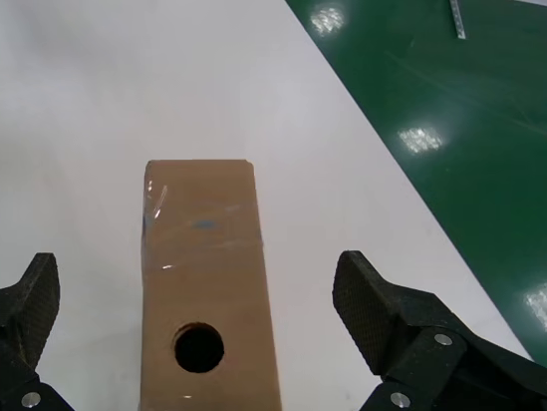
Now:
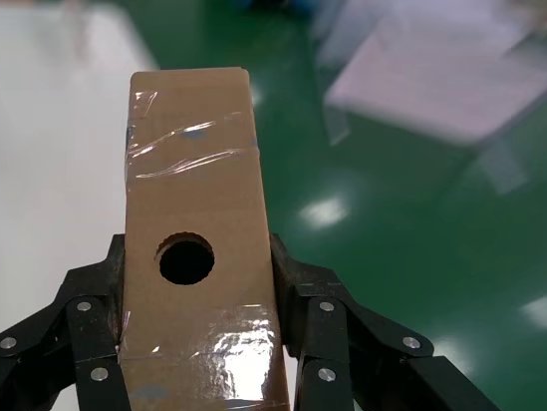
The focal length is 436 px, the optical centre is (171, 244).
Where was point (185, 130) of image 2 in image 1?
moved
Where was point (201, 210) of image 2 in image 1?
moved
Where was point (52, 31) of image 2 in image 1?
out of view
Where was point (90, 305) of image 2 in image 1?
on the gripper
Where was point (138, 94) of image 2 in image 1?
moved
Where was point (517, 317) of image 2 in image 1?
out of view
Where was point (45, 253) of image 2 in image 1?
[142, 142]
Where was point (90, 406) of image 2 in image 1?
on the gripper
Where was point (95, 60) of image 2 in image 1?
out of view
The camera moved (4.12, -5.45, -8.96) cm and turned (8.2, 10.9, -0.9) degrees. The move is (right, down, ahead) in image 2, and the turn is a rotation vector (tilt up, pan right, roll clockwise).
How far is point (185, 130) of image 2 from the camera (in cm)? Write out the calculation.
In image 1: it moved, so can't triangulate
Depth by eye ≈ 17.2 cm
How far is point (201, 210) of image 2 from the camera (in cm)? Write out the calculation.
In image 1: it moved, so can't triangulate
Depth by eye ≈ 15.7 cm
